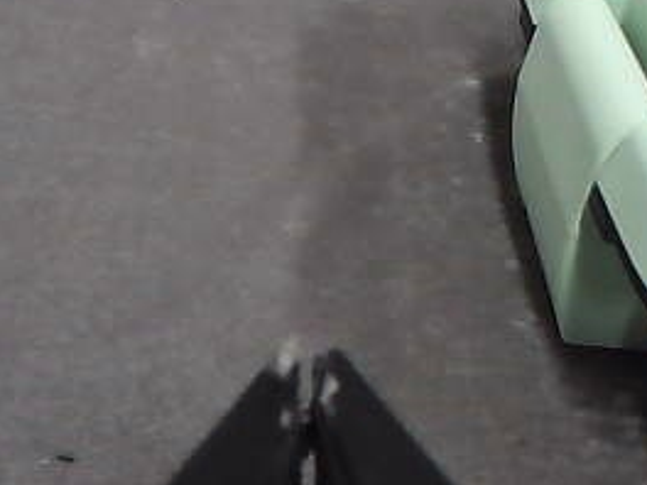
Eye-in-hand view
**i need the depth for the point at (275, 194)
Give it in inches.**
About 13.8 inches.

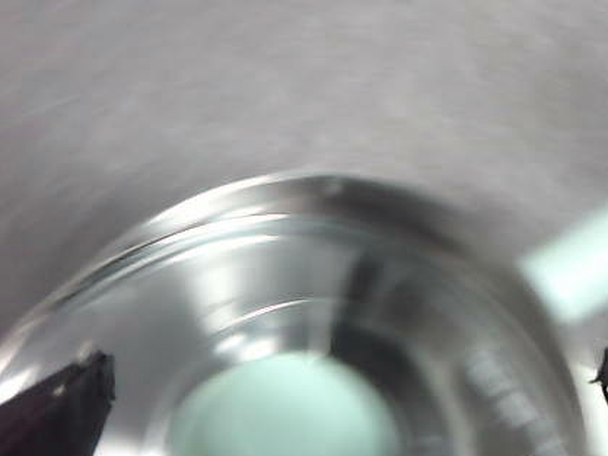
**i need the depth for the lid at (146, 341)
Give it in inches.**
About 8.1 inches.

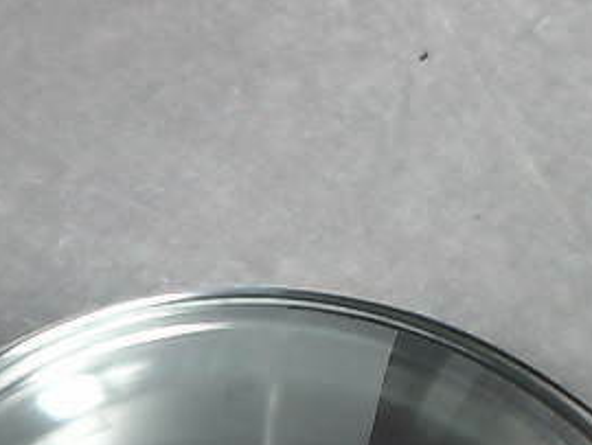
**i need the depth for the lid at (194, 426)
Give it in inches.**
About 7.5 inches.

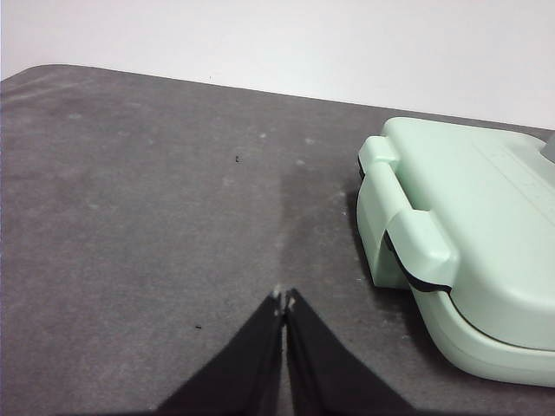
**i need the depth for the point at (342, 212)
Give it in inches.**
About 15.6 inches.

